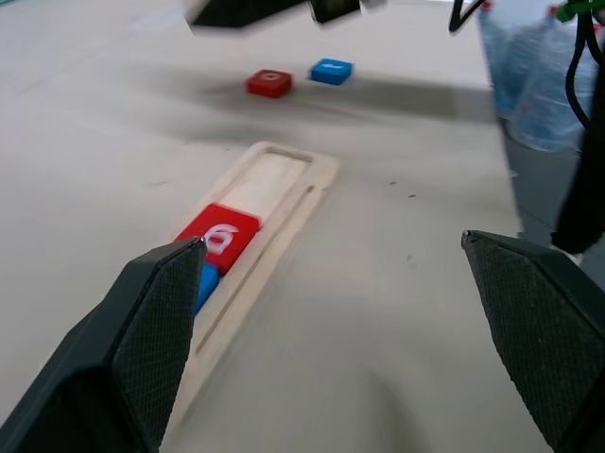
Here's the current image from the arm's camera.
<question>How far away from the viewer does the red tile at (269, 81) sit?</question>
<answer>30.5 cm</answer>
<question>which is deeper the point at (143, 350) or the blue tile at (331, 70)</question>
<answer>the blue tile at (331, 70)</answer>
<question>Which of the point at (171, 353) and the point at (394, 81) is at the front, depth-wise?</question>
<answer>the point at (171, 353)</answer>
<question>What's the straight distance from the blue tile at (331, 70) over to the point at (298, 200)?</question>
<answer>16.4 cm</answer>
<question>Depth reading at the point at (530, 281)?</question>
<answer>7.4 cm</answer>
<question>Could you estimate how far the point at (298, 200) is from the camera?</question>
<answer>20.8 cm</answer>
